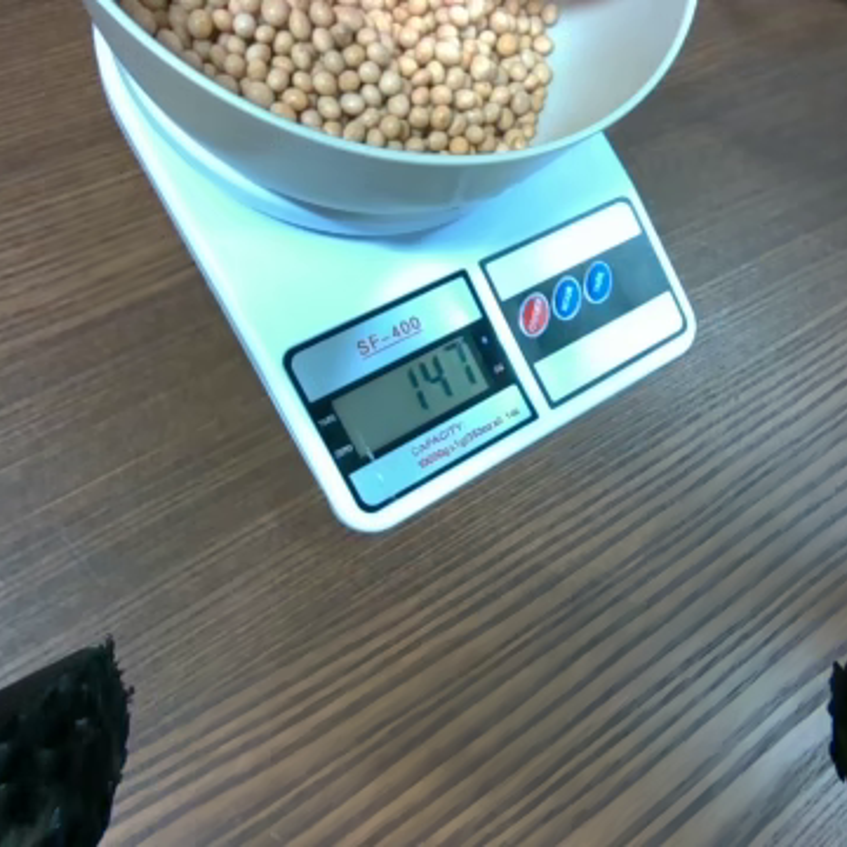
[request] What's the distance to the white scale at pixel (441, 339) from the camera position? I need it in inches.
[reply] Somewhere near 10 inches.
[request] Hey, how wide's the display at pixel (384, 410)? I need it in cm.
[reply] Maybe 2 centimeters.
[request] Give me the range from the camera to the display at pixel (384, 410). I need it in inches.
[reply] The camera is 9 inches from the display at pixel (384, 410).
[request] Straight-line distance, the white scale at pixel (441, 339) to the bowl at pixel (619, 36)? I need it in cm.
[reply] 11 centimeters
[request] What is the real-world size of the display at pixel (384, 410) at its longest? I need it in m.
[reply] That's around 0.05 meters.
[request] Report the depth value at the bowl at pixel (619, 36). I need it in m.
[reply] Roughly 0.22 meters.
